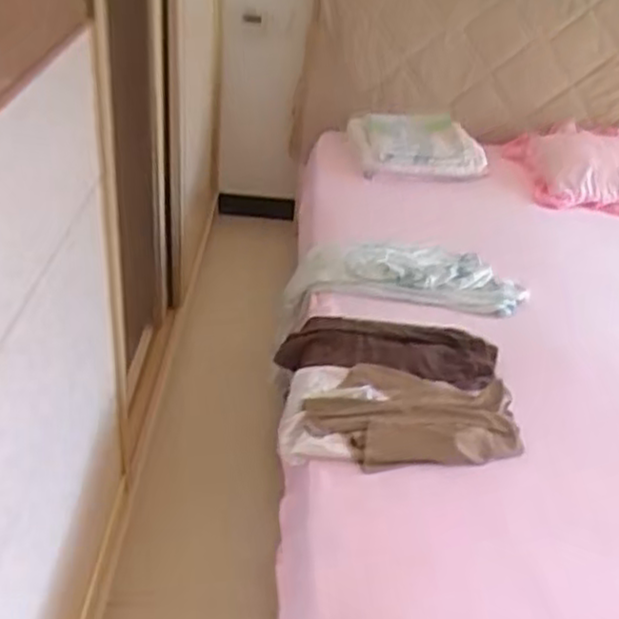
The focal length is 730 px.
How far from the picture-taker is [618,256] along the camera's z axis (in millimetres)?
2008

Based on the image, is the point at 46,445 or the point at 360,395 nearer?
the point at 46,445

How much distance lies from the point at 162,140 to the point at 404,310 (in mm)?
704

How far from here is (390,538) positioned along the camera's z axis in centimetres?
118.3

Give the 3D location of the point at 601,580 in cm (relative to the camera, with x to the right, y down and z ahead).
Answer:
(44.8, 41.6, 114.2)

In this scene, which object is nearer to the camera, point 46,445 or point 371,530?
point 46,445

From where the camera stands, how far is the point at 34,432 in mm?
961

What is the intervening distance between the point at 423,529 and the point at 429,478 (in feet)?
0.37

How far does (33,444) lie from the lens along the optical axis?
3.168 feet

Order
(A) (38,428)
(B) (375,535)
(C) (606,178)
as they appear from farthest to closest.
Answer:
(C) (606,178)
(B) (375,535)
(A) (38,428)

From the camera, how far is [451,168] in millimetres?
2307

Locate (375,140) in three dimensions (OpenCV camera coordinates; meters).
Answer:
(0.208, -0.532, 2.305)

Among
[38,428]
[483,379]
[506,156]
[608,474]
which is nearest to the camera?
[38,428]

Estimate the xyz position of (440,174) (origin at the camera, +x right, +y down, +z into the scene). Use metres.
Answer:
(0.413, -0.425, 2.314)

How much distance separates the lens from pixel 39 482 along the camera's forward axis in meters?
1.01

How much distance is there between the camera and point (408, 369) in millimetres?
1518

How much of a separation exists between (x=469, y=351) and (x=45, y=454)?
2.913 feet

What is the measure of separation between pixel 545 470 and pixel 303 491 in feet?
1.43

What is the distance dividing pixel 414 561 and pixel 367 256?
0.84 metres

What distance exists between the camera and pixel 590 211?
7.235 ft

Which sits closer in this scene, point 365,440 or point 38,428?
point 38,428

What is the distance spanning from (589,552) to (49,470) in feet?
2.76

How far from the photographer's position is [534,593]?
1119 mm
